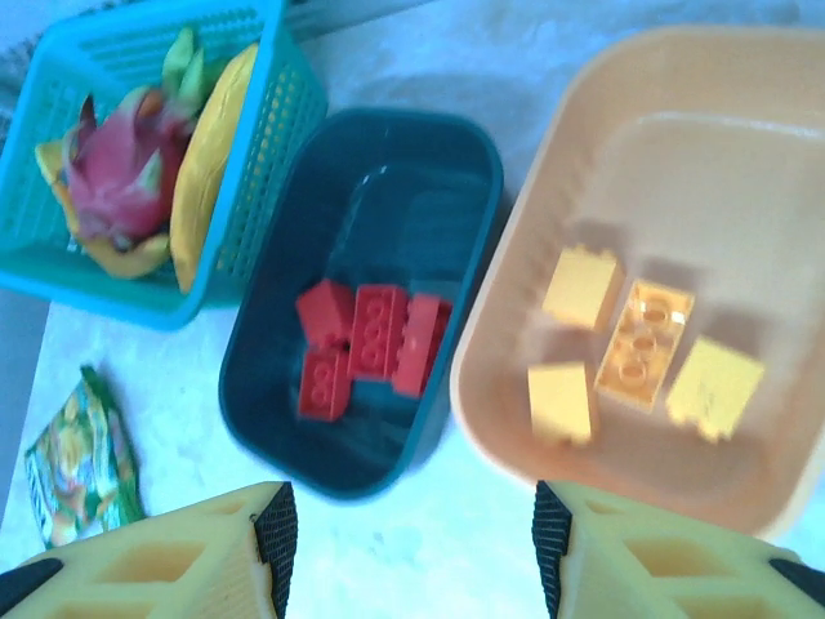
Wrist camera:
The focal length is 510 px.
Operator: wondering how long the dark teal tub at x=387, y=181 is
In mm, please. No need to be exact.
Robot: 243 millimeters
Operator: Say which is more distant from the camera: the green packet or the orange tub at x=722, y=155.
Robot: the green packet
